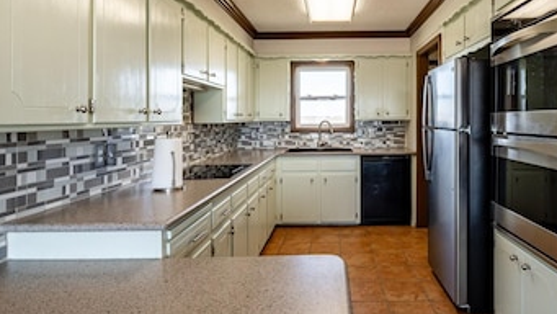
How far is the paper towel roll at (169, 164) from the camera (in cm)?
244.5
